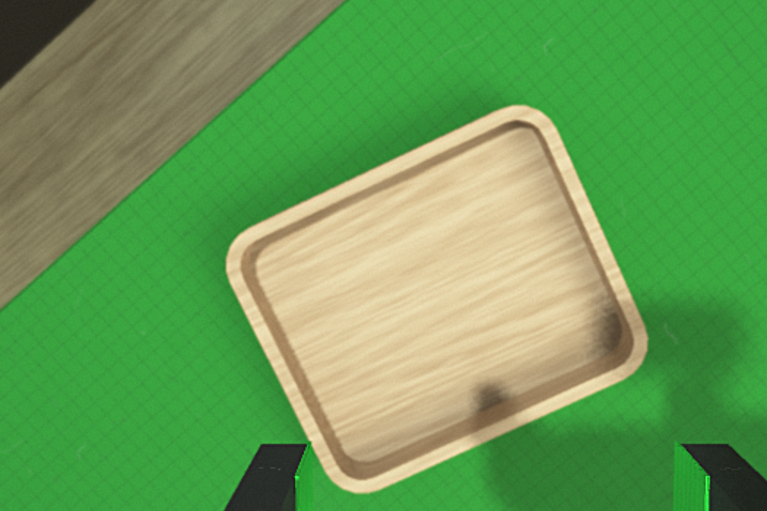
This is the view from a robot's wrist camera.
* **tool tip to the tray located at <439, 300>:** 27.5 cm
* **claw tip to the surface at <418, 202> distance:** 27.8 cm
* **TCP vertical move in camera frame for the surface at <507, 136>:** up
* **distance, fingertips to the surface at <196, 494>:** 33.6 cm
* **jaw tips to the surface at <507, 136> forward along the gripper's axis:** 27.3 cm
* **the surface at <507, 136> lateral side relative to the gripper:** right
